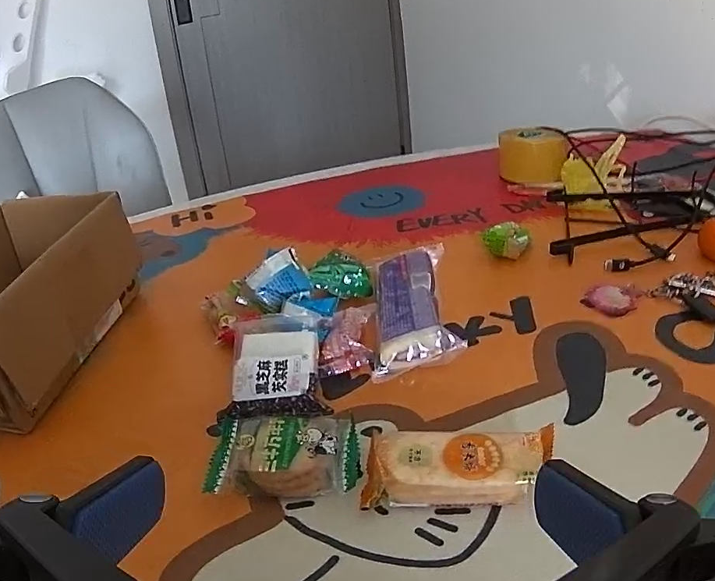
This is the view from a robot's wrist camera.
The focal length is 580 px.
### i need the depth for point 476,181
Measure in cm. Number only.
65.6

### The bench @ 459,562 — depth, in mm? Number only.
252

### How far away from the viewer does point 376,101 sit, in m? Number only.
2.102

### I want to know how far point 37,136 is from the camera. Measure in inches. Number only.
37.9

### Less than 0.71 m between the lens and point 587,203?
yes

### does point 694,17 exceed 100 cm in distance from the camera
no

